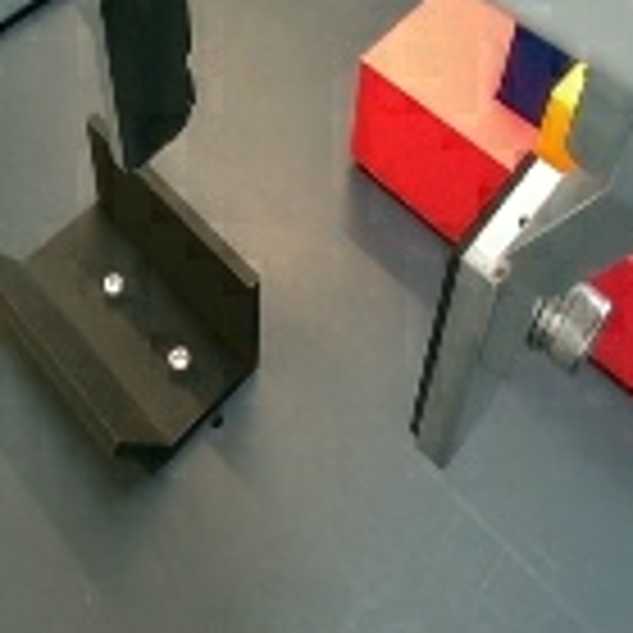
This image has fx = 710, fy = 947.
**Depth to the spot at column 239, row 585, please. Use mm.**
297 mm

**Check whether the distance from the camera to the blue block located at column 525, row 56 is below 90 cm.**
Yes

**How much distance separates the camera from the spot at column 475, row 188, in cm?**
37.7 cm

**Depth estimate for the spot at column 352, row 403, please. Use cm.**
34.9 cm

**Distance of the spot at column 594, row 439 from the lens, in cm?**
35.1 cm

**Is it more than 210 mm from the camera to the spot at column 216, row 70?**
Yes

